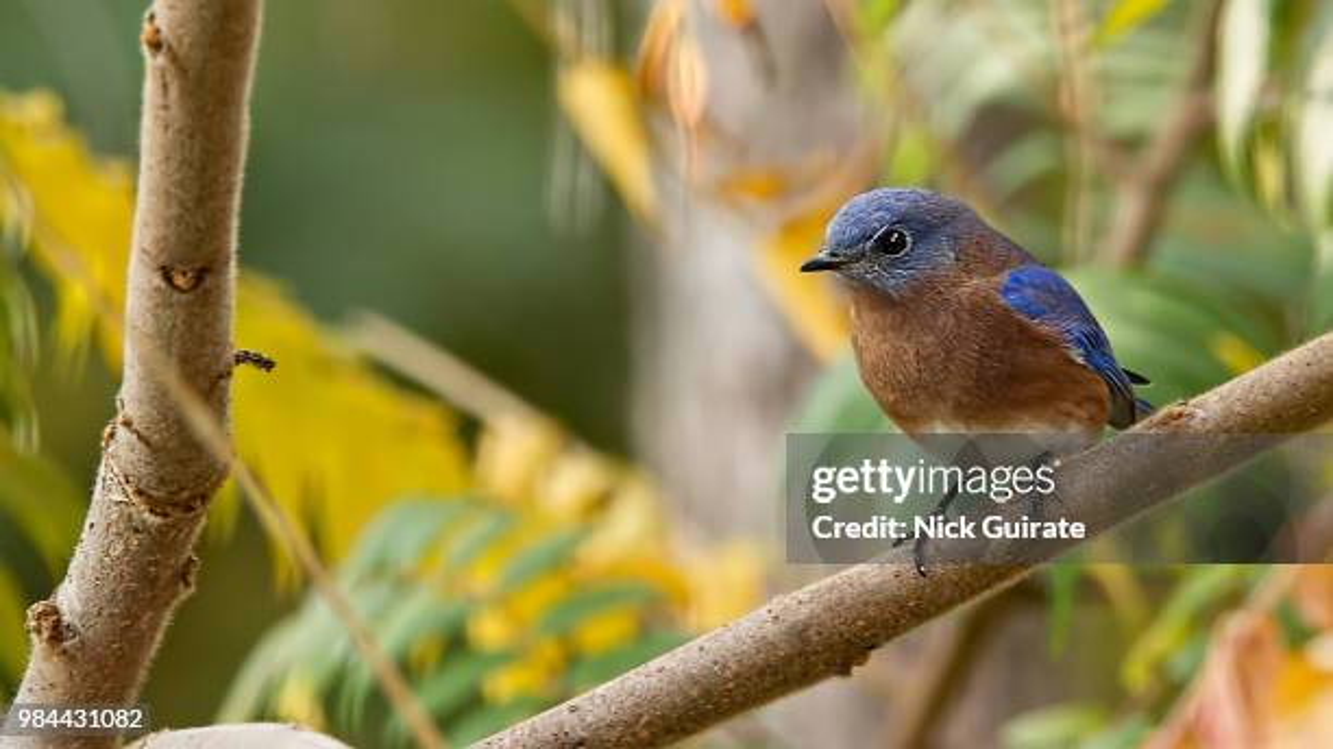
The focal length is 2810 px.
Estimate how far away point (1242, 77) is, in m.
0.953
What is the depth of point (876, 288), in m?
0.746
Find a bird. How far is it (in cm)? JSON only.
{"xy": [970, 327], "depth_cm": 75.5}
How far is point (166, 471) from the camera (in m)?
0.733
